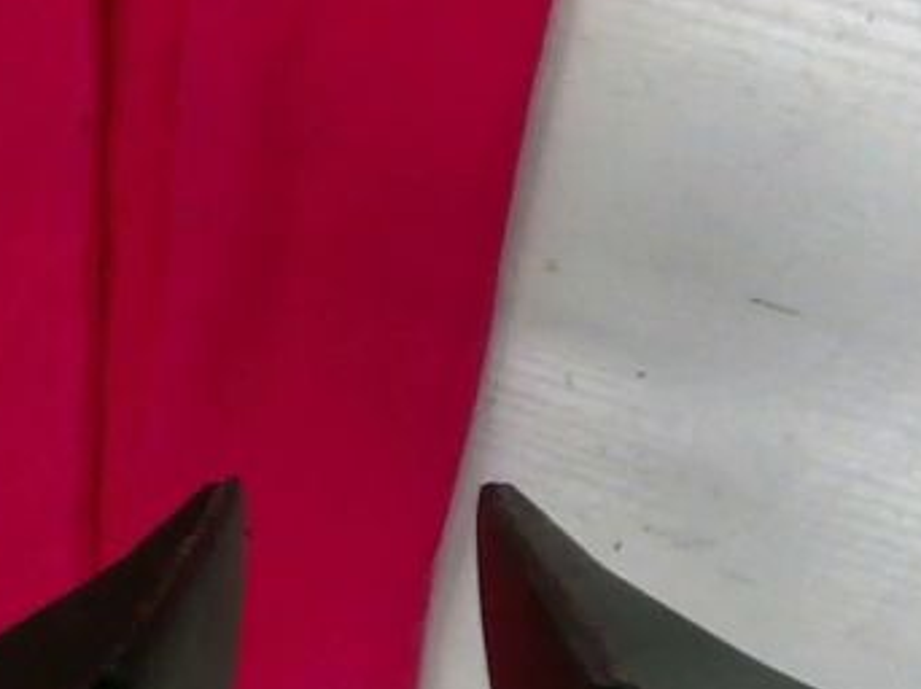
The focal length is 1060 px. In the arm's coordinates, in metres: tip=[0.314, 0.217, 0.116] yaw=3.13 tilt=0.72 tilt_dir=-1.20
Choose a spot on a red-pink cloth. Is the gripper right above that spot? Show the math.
Red-pink cloth: pixel (141, 20)
Spot straight below the gripper: (504, 363)
Error right in the image ≈ -0.088 m
Error up in the image ≈ 0.079 m
Image right, in the arm's axes = (cos(yaw), sin(yaw)) = (cos(3.13), sin(3.13)) = (-1.000, 0.012)
Image up, in the arm's axes = (-sin(yaw), cos(yaw)) = (-0.012, -1.000)
Move = error right * image right + error up * image up = -0.088 * (-1.000, 0.012) + 0.079 * (-0.012, -1.000) = (0.087, -0.080) m
Target = tip + move = (0.314, 0.217) + (0.087, -0.080) = (0.401, 0.137) m
Distance to move = sqrt(0.087^2 + (-0.080)^2) = 0.118 m
Lined up (within 0.02 m)? 0.118 >= 0.02, so no
